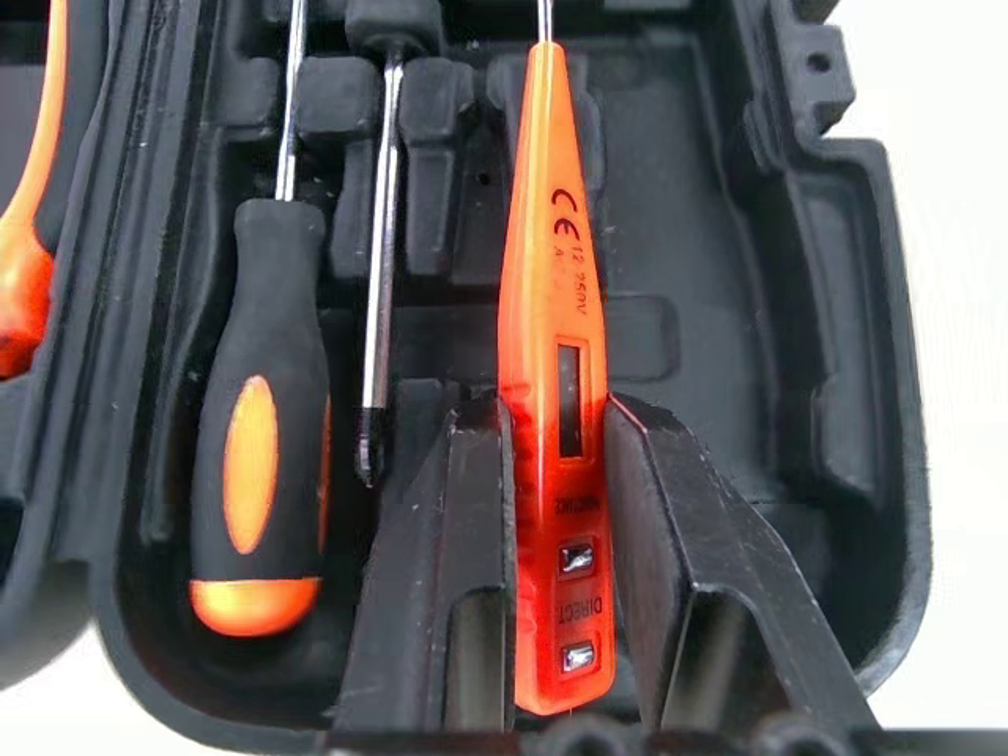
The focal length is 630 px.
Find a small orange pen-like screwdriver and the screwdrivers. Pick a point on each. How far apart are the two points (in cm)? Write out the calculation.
Small orange pen-like screwdriver: pixel (555, 317), depth ≈ 9.7 cm
Screwdrivers: pixel (259, 459), depth ≈ 10.9 cm
Gap across the image ≈ 5.6 cm
Depth gap = 10.9 − 9.7 = 1.2 cm
Distance = √(gap across the image² + depth gap²) = √(5.6² + 1.2²) = 5.7 cm
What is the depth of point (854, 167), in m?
0.119
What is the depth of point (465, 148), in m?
0.134
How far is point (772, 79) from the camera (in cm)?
12.9
